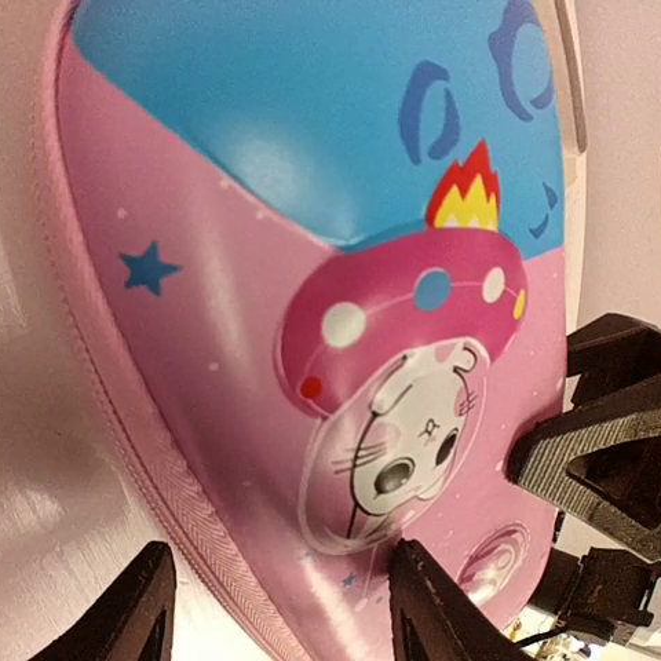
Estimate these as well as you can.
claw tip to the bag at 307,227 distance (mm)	73
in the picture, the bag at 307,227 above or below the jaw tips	above
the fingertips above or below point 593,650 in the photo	above
